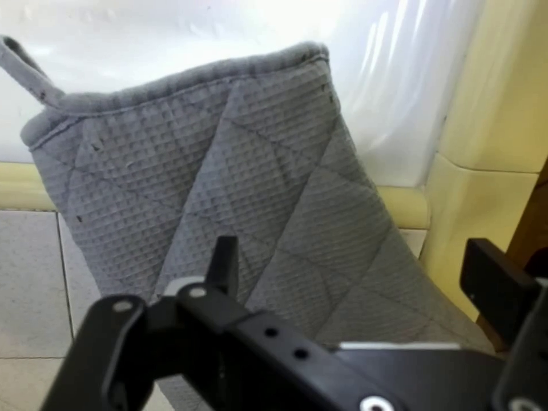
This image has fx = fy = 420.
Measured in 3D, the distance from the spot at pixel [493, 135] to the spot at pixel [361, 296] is 11.0 cm.
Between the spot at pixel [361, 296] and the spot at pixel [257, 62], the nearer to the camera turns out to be the spot at pixel [257, 62].
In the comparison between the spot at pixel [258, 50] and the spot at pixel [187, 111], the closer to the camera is the spot at pixel [187, 111].
